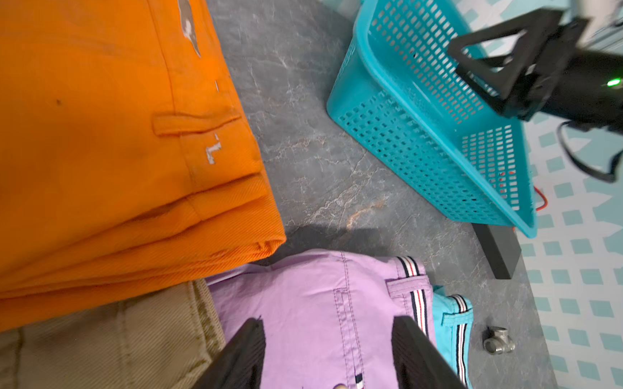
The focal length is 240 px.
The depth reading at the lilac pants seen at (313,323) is 17.9 cm.
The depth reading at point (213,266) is 14.4 cm.
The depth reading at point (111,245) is 11.9 cm.
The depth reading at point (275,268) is 19.4 cm.
